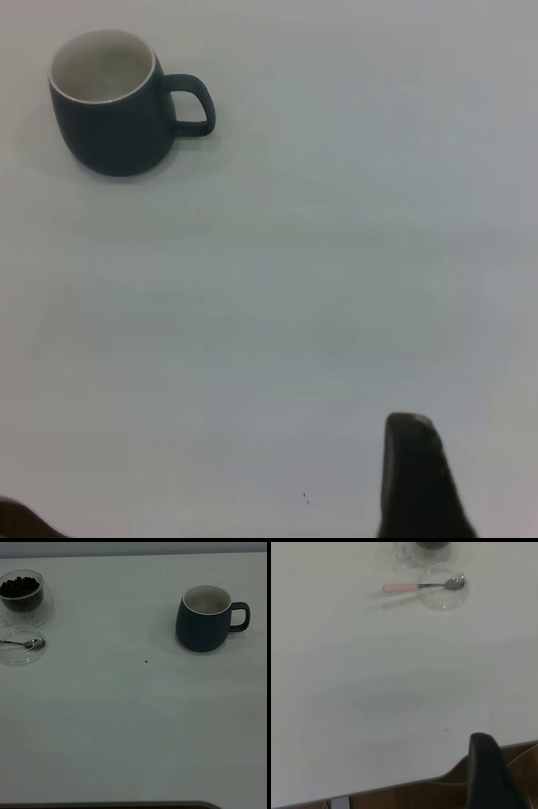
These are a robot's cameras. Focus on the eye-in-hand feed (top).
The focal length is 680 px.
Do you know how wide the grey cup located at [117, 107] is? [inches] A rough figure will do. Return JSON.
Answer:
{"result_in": 4}
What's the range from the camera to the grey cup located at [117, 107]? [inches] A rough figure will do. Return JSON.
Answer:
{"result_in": 20}
